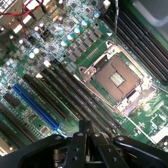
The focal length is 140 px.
depth at the open processor socket at 115,78 = 210 millimetres.
camera-to-point 49,90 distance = 205 millimetres.
greater camera distance (point 164,94, point 1,48) = Point 164,94.
sensor-to-point 54,50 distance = 204 millimetres.
